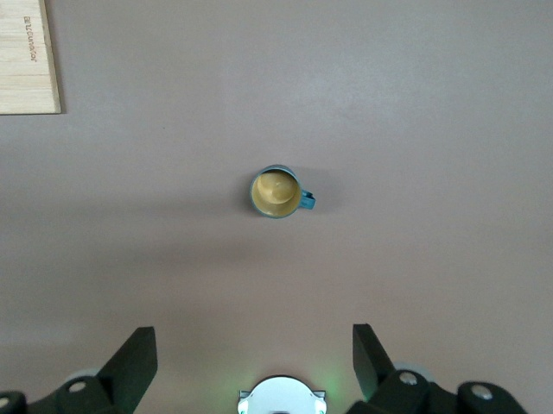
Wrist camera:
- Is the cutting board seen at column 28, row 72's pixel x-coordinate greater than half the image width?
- no
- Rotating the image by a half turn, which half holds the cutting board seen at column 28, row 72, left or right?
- right
